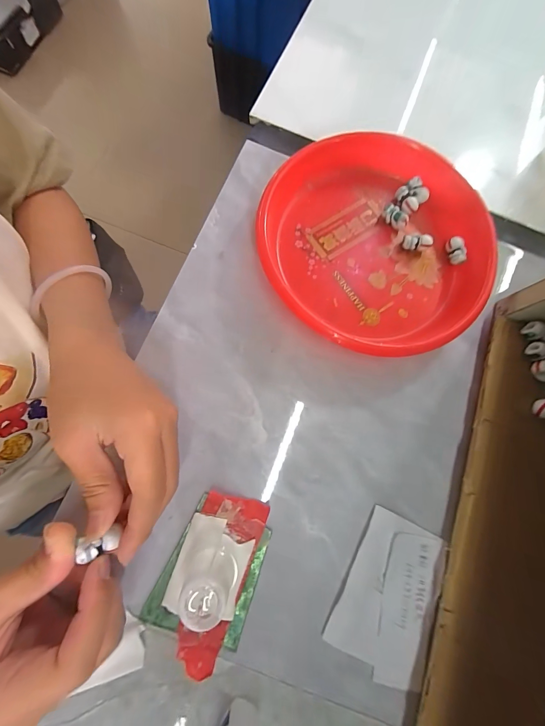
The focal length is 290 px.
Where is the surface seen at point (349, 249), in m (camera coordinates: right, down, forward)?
(0.069, -0.101, 0.257)

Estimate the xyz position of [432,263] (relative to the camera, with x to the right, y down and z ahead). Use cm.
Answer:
(14.6, -9.1, 26.2)

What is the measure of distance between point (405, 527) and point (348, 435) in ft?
0.26

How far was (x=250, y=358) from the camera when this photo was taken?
23.3 centimetres

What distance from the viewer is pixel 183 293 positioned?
0.790ft

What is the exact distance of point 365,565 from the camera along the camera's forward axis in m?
0.21

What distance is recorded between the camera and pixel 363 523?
215mm

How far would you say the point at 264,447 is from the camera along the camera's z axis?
222 mm

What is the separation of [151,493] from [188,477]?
60 mm

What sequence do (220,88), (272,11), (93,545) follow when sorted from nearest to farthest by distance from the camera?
(93,545), (272,11), (220,88)

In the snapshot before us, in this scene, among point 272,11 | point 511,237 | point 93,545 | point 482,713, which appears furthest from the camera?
point 272,11

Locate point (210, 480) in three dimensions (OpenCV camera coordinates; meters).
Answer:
(-0.046, 0.089, 0.215)

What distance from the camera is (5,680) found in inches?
4.97

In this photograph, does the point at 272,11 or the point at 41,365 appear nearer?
the point at 41,365

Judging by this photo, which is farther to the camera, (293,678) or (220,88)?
(220,88)

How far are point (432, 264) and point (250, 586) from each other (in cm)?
30.1

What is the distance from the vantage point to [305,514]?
0.21 metres

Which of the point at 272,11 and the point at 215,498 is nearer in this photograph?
the point at 215,498

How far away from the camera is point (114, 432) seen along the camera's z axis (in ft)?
0.51

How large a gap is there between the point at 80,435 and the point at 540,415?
1.060 ft

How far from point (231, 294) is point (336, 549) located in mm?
215

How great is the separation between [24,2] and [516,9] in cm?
185.5

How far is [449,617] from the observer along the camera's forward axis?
0.20 metres
